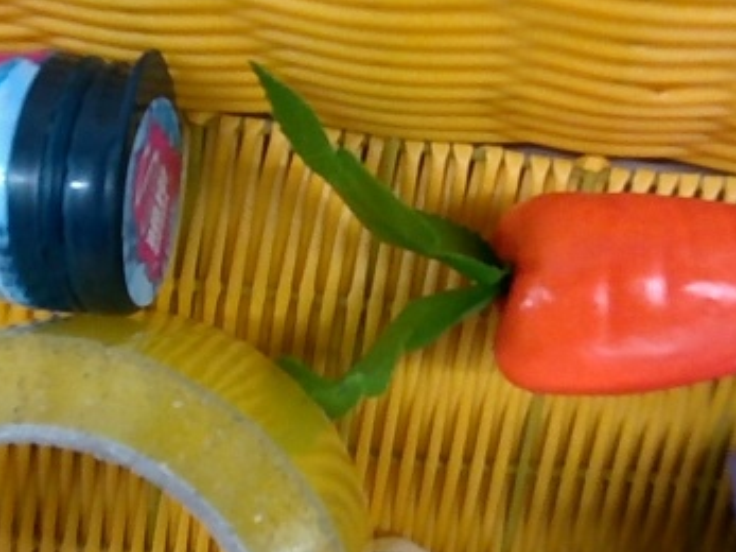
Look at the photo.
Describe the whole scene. A few objects lie in a yellow woven basket. A shiny orange-red toy vegetable with green leaves is on the right, a container with a dark lid is at the upper left, and a roll of clear, yellowish tape is at the lower left.
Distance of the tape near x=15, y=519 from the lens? 205 millimeters.
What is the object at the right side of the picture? It is a shiny orange-red toy carrot or similar vegetable with green leaves.
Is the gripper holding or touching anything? No gripper fingers can be clearly seen, so nothing is plainly being held.
